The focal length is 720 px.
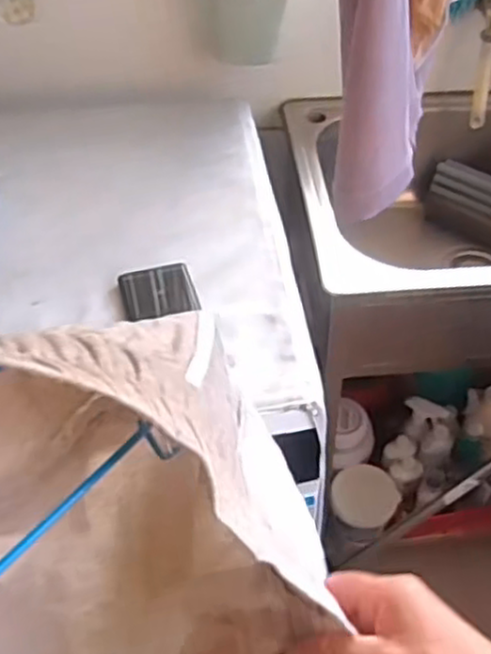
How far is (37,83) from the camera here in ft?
3.588

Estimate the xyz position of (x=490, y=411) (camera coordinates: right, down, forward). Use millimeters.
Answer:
(450, 157, 1277)

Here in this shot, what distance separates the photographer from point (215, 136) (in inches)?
38.68

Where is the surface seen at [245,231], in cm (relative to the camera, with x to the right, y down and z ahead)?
(0.3, -10.8, 84.2)

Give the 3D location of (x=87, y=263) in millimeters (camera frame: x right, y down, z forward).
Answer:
(-169, -65, 802)

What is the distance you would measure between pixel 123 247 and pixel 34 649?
0.511m

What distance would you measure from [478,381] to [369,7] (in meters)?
1.089

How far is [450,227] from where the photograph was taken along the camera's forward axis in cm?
121.0

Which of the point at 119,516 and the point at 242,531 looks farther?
the point at 119,516

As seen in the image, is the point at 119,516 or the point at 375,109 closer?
the point at 375,109

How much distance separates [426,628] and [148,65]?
3.003ft

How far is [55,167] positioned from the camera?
2.998 feet

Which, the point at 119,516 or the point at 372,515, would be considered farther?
the point at 372,515

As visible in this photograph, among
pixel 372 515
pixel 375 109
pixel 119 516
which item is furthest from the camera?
pixel 372 515

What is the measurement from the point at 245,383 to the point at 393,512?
2.367ft

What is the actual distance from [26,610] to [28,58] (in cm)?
89.3

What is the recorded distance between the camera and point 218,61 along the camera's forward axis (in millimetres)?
1018

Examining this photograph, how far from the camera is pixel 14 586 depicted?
34.4cm

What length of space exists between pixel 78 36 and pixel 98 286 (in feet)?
1.469

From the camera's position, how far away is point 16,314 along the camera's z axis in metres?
0.762

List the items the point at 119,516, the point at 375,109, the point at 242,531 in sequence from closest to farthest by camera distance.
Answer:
the point at 242,531
the point at 375,109
the point at 119,516

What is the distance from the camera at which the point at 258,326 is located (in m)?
0.737

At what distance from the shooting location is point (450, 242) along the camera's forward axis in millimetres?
1206
